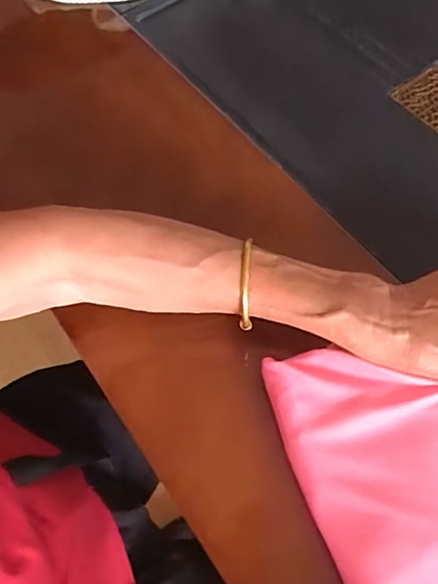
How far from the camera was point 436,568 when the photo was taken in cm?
27.9

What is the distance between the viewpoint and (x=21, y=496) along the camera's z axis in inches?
13.98

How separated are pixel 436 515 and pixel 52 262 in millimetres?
259

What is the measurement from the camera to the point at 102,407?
20.93 inches

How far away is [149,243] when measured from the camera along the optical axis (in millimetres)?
304

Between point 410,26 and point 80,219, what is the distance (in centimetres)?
42.6

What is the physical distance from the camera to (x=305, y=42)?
0.536 m

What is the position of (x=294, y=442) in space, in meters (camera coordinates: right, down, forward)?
(0.047, 0.091, 0.317)

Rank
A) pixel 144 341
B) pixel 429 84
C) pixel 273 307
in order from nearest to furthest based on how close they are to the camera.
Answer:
pixel 273 307, pixel 144 341, pixel 429 84

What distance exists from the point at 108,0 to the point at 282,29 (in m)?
0.202

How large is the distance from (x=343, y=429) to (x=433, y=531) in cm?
6.9

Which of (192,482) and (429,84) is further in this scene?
(429,84)

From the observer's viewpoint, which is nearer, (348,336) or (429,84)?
(348,336)

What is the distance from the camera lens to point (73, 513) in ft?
1.273

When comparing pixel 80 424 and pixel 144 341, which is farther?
pixel 80 424

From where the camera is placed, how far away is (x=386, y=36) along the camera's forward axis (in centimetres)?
51.3

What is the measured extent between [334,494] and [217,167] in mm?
270

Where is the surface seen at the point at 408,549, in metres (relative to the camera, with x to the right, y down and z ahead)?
(0.103, 0.138, 0.283)

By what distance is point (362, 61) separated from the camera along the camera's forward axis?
0.510 meters

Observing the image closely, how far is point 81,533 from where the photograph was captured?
0.384m

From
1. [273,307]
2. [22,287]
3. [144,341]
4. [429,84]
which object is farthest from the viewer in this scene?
[429,84]

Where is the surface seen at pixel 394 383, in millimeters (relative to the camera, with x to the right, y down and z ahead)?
(113, 57, 328)

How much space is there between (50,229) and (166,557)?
0.347 metres
